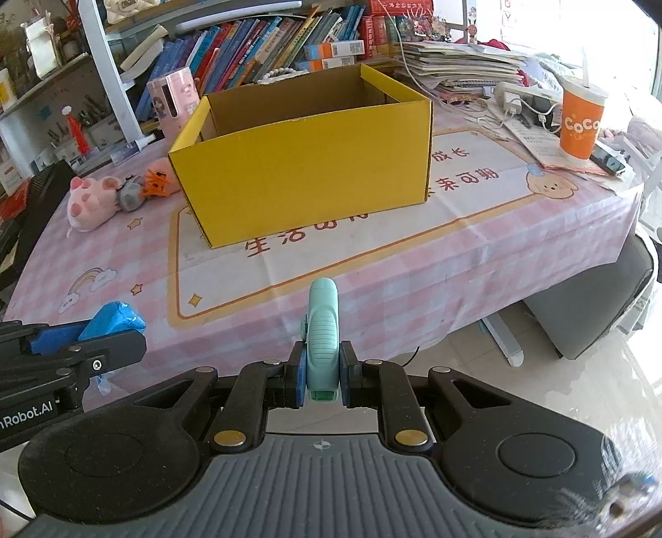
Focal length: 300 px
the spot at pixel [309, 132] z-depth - 0.242 meters
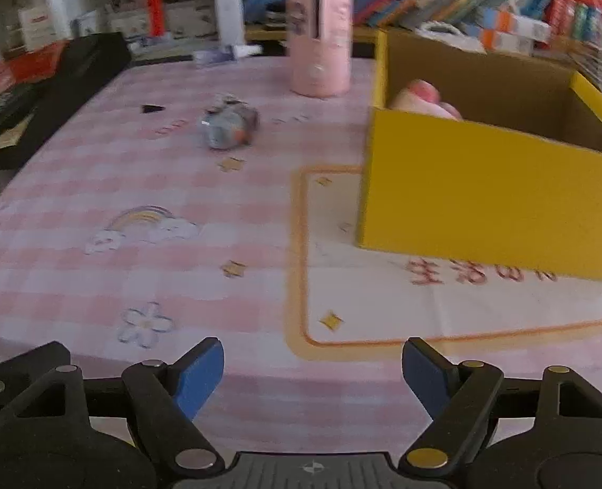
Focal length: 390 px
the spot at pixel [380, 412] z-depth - 0.214 meters
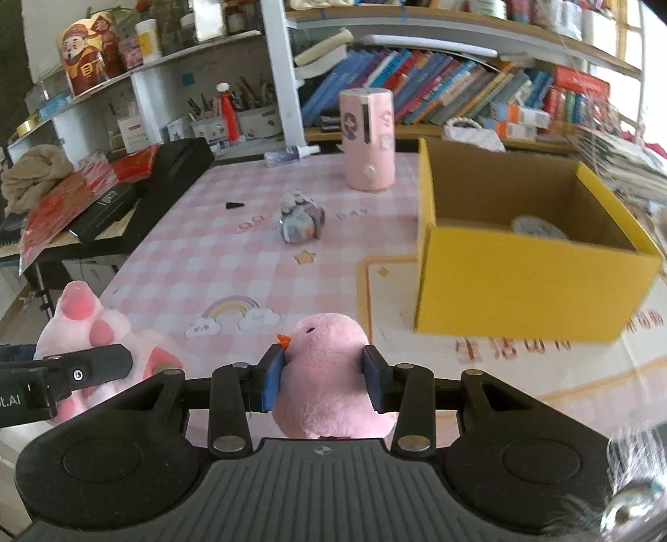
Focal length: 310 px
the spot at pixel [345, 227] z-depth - 0.430 meters
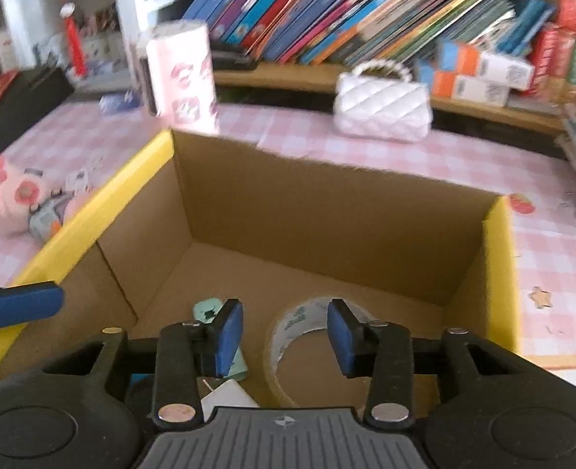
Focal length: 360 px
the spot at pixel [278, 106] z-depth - 0.545 meters
